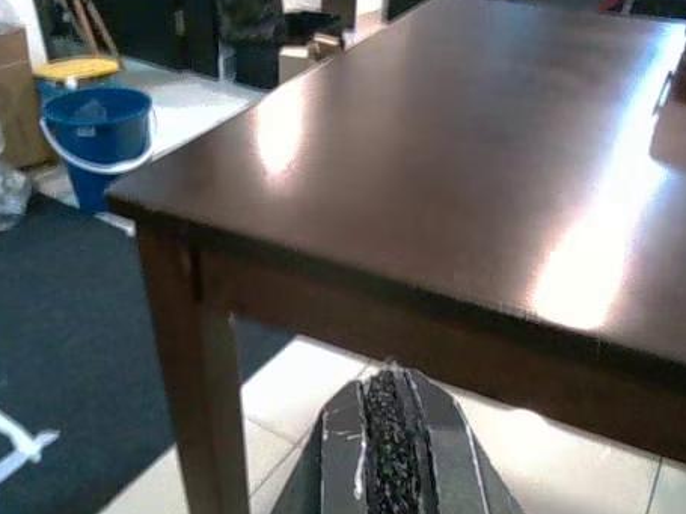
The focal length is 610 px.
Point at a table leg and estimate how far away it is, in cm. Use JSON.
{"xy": [196, 342], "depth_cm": 40.9}
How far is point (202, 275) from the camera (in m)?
0.372
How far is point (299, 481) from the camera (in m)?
0.081
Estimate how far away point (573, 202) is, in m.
0.359
